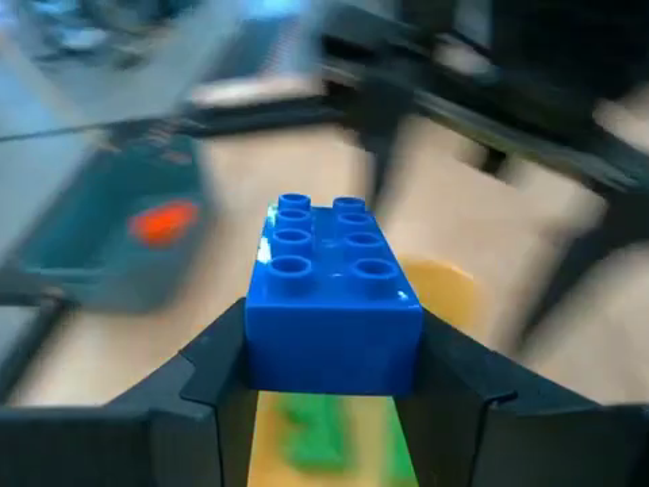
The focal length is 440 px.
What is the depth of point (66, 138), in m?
2.875
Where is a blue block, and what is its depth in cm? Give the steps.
Location: (334, 310)
Edge pixels: (249, 290), (417, 300)
Size in pixels = √((417 − 249)² + (300 − 290)²) = 168 px
Real size ≈ 3.2 cm
Distance from the camera = focal length × real size ÷ size in pixels = 440 × 3.2 ÷ 168 = 8.4 cm
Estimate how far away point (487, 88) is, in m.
0.164
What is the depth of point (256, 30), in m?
3.366
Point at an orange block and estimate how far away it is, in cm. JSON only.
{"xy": [160, 225], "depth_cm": 49.1}
